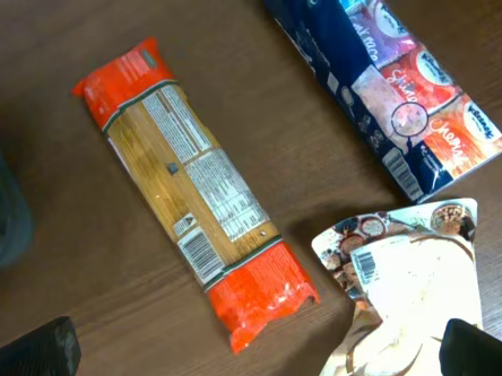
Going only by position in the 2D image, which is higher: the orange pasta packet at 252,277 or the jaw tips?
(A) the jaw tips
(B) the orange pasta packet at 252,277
(B)
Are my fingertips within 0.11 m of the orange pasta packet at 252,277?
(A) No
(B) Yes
(A)
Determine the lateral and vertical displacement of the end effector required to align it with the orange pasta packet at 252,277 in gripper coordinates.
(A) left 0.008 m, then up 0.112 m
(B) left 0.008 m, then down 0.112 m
(B)
